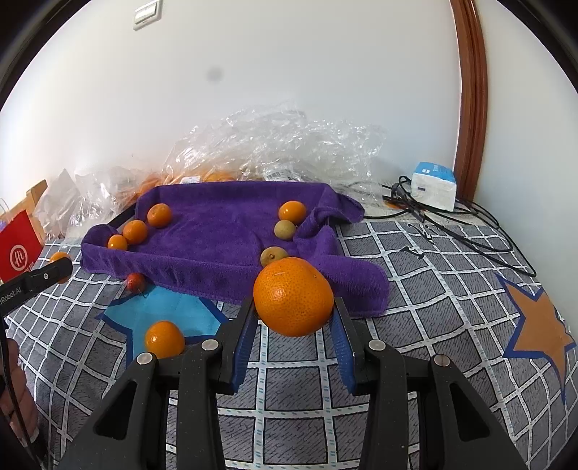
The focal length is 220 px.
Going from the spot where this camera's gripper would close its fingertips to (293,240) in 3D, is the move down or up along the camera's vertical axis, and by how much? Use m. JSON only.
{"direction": "up", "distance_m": 0.042}

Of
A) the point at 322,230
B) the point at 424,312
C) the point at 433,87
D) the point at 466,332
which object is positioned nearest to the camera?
the point at 466,332

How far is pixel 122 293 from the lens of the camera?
7.43 inches

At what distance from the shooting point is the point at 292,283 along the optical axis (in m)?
0.100

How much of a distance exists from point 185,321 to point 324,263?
0.423ft

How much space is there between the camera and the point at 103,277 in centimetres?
20.7

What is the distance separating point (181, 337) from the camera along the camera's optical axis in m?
0.142

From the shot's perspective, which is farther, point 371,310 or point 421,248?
point 421,248

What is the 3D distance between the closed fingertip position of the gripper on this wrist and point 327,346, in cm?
5.0

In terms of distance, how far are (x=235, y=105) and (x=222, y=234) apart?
0.319 m

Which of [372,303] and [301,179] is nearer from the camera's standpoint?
[372,303]

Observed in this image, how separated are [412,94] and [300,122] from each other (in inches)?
10.78

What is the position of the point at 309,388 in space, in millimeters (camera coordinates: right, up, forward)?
(10, -93, 124)

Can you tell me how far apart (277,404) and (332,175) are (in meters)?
0.374

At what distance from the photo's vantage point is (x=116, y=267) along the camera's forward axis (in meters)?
0.198

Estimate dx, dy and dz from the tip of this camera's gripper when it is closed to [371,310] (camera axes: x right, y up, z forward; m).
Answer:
(0.063, -0.016, 0.040)

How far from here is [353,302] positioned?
6.65 inches

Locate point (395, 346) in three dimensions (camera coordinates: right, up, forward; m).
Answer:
(0.077, -0.075, 0.143)

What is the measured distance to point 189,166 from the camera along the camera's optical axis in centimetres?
40.6

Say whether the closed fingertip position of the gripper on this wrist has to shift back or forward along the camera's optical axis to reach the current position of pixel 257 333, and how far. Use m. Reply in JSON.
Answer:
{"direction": "forward", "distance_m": 0.034}

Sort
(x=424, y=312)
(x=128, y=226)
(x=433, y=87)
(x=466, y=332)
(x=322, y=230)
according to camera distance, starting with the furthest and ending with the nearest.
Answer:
1. (x=433, y=87)
2. (x=128, y=226)
3. (x=322, y=230)
4. (x=424, y=312)
5. (x=466, y=332)

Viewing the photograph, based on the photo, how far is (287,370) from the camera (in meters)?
0.137

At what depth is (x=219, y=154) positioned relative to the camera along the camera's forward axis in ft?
1.350

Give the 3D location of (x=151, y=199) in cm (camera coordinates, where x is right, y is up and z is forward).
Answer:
(-25.9, 8.6, 34.1)

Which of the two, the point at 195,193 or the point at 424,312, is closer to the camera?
the point at 424,312

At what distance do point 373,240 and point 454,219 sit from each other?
0.186 m

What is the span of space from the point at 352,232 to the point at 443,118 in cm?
42.5
